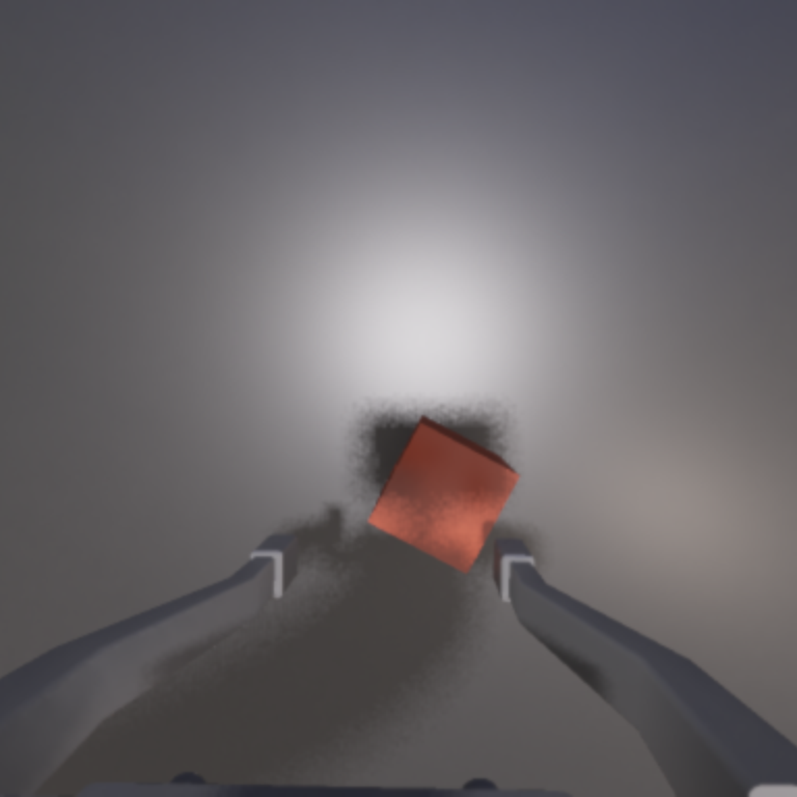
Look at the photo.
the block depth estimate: 17.8 cm.
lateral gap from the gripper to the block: 1.9 cm to the right.
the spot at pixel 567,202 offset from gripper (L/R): 9.2 cm to the right.
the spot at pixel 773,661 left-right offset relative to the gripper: 21.6 cm to the right.
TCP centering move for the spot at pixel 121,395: 16.7 cm to the left, 5.6 cm up.
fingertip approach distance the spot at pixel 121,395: 9.1 cm.
